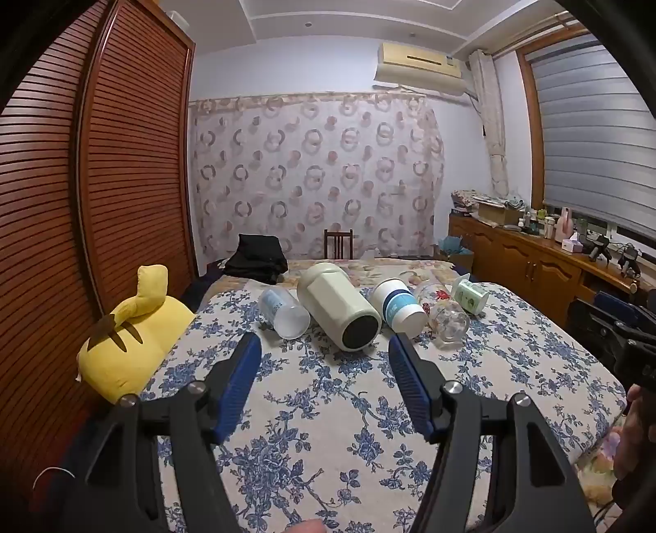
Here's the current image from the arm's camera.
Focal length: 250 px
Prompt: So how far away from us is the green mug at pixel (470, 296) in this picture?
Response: 390 mm.

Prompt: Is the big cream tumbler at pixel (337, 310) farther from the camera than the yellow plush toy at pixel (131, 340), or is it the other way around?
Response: The yellow plush toy, by depth.

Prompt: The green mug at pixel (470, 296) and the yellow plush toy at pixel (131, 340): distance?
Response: roughly 733 mm

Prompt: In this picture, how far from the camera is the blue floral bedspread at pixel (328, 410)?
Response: Approximately 231 mm.

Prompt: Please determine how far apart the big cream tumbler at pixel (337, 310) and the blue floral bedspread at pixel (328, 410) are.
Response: Estimated: 126 mm.

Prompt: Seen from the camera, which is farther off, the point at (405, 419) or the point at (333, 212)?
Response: The point at (333, 212) lies farther out.

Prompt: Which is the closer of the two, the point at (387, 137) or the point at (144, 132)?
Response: It looks like the point at (144, 132) is nearer.

